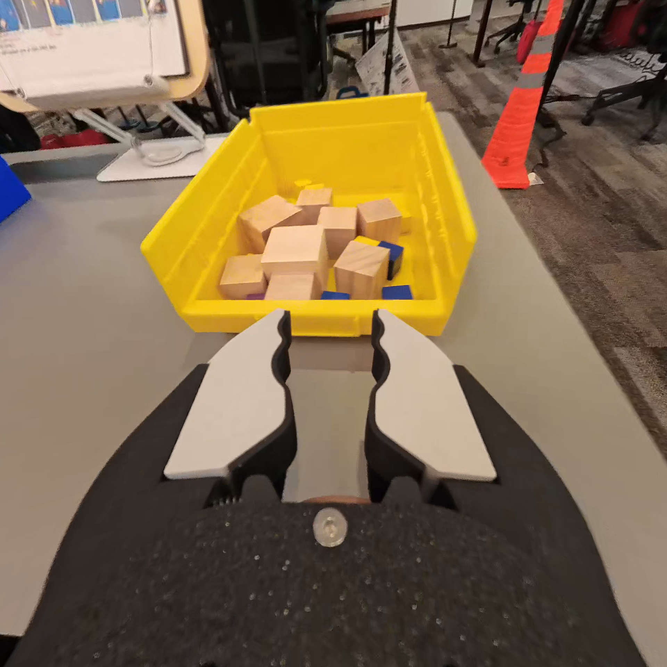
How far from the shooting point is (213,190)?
0.861ft

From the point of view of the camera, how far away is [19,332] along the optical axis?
0.295 metres

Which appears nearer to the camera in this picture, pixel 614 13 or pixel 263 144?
pixel 263 144

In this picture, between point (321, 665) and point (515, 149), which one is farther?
point (515, 149)

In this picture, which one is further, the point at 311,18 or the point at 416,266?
the point at 311,18

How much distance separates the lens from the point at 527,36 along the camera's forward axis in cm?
287.5

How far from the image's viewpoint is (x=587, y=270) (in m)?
1.174

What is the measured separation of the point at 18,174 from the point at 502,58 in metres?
4.701

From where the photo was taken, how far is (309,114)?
342mm

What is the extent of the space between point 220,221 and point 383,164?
0.234m

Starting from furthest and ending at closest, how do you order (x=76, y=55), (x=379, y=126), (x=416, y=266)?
(x=76, y=55), (x=379, y=126), (x=416, y=266)

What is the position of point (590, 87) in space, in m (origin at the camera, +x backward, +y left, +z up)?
(-2.401, -2.201, 2.108)

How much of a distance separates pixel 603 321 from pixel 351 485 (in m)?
1.294

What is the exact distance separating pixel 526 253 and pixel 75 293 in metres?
0.506

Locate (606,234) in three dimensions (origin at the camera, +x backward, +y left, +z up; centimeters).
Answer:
(-129.6, -126.3, 46.0)

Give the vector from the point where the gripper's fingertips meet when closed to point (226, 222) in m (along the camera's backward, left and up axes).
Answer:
(-0.137, 0.107, 0.101)

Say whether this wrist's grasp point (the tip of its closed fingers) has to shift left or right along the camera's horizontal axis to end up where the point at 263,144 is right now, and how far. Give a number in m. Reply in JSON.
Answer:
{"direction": "left", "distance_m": 0.091}

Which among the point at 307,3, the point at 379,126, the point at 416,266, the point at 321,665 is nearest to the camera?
the point at 321,665

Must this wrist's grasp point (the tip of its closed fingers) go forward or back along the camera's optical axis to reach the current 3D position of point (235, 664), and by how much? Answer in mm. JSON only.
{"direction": "back", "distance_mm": 107}

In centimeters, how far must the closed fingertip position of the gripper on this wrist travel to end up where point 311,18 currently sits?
185.7

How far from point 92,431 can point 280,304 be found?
180 millimetres

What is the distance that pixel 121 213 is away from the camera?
43.3 cm

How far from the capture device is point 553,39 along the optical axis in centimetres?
122.1

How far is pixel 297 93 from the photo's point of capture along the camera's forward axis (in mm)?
1437

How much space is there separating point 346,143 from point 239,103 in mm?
1686

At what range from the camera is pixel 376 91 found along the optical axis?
190.1 centimetres

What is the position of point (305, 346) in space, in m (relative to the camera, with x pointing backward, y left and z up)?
(-0.251, 0.025, -0.011)
